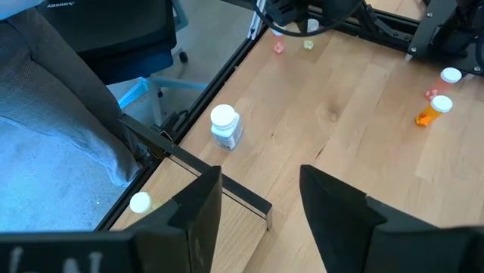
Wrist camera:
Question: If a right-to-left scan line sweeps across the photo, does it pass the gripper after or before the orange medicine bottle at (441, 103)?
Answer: after

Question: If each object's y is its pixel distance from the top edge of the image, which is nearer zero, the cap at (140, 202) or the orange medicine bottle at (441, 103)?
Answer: the orange medicine bottle

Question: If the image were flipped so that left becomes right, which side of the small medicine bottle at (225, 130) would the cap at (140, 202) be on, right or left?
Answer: right

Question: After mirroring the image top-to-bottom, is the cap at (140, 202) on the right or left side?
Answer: left

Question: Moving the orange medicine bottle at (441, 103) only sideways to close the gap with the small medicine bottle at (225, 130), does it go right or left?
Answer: left

